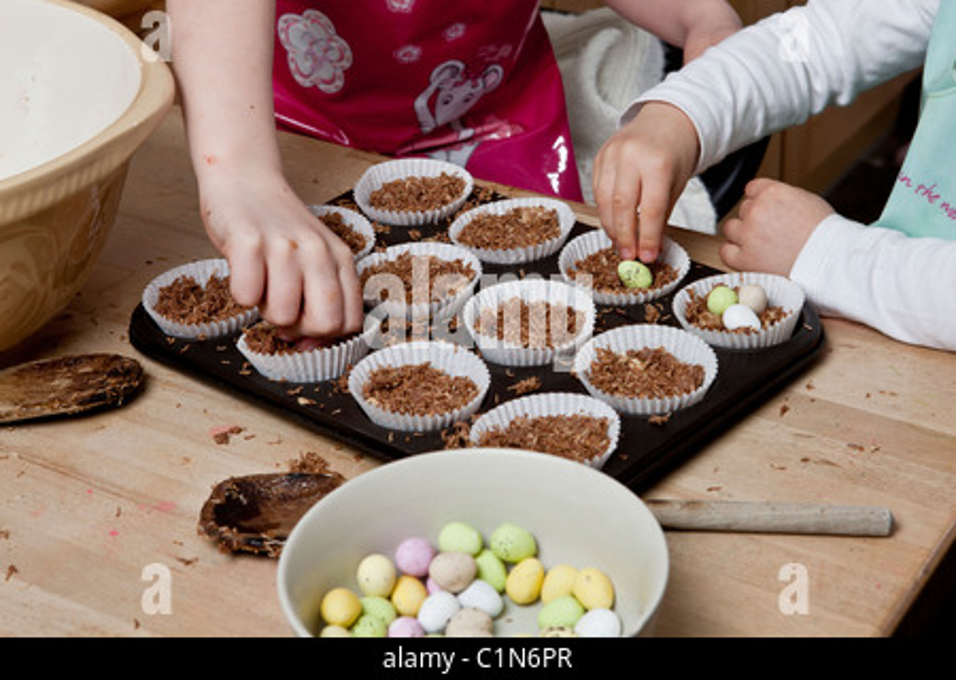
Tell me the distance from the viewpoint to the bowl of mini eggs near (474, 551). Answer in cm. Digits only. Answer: 70.7
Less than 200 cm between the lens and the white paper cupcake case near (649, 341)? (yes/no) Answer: yes
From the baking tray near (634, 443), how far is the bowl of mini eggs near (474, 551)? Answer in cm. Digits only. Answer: 12.1
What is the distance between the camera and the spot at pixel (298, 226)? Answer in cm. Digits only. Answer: 83.9
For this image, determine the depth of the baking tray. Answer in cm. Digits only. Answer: 79.1
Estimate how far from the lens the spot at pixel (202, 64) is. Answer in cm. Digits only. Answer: 90.7
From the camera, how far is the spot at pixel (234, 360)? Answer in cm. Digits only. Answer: 86.1
